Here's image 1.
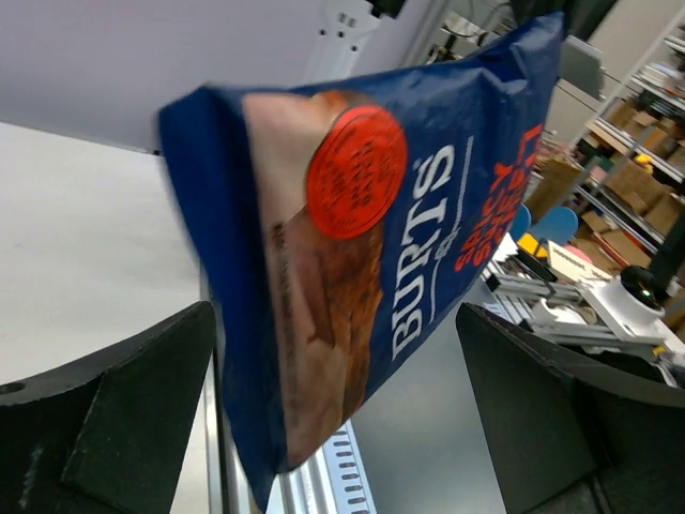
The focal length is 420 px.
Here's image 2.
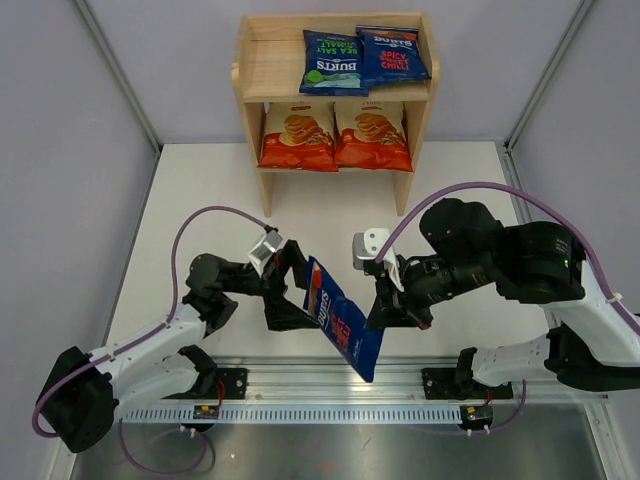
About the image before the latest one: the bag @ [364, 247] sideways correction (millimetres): right by 8
